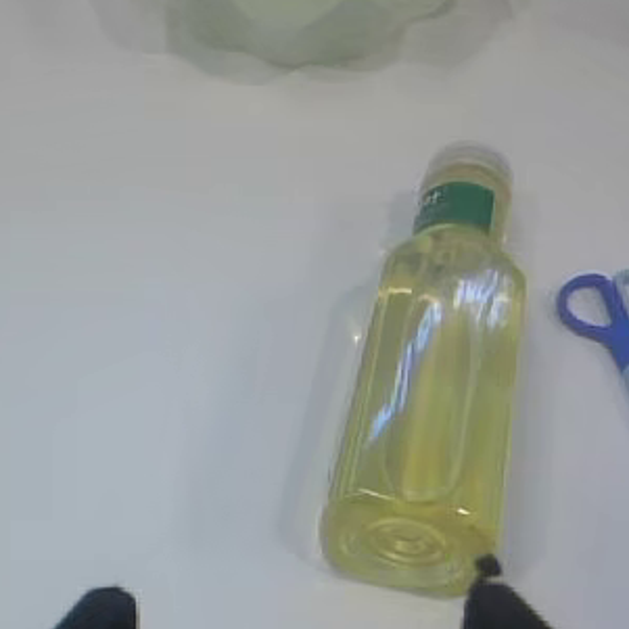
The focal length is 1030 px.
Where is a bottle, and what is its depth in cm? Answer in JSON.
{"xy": [410, 519], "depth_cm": 34.7}
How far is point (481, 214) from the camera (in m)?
0.434
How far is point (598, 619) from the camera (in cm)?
37.7
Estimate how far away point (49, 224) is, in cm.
49.4
